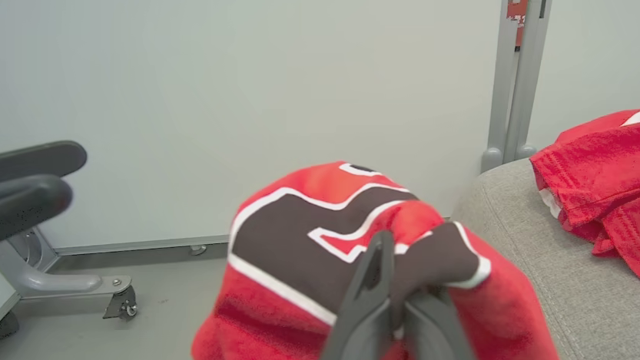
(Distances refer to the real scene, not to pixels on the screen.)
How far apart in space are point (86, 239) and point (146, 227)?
0.141 metres

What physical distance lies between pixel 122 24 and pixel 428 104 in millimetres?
509

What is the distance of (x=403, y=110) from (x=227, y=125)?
0.320 meters

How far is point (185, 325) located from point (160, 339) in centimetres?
4.7

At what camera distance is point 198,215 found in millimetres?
826

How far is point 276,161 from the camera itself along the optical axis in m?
0.750

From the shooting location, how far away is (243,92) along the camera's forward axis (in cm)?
69.3

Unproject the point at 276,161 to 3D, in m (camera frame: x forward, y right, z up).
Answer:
(0.750, -0.080, 0.034)

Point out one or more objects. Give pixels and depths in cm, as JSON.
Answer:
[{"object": "jersey", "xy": [293, 244], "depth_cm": 10.7}]

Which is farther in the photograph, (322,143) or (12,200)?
(322,143)

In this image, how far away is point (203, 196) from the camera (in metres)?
0.802

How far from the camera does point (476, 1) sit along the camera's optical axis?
58.6 cm

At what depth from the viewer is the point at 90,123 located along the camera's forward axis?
0.744 meters

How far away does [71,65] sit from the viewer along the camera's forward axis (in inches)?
27.36

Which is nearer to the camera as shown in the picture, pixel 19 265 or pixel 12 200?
pixel 12 200

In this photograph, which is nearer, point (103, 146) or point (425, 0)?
point (425, 0)

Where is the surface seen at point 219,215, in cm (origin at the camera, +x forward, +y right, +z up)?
(82.2, -20.5, -7.5)

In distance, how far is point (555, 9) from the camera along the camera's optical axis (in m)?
0.573
